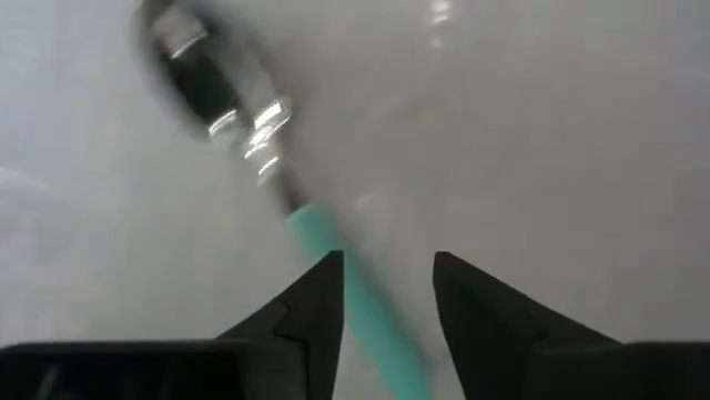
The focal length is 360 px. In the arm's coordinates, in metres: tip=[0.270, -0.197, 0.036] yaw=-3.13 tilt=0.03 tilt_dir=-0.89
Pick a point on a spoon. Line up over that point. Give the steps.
Spoon: at (291, 200)
Where the gripper would land: (384, 216)
Offset right in the picture ~ -0.039 m
Offset up in the picture ~ 0.007 m
Picture right, in the arm's axes = (cos(yaw), sin(yaw)) = (cos(-3.13), sin(-3.13)) = (-1.000, -0.012)
Picture up, in the arm's axes = (-sin(yaw), cos(yaw)) = (0.012, -1.000)
Move = offset right * picture right + offset up * picture up = -0.039 * (-1.000, -0.012) + 0.007 * (0.012, -1.000) = (0.039, -0.007) m
Goal = tip + move = (0.270, -0.197) + (0.039, -0.007) = (0.309, -0.204) m
Distance to move = sqrt(0.039**2 + (-0.007)**2) = 0.040 m
Lined up to begin with (within 0.02 m)? 0.040 >= 0.02, so no
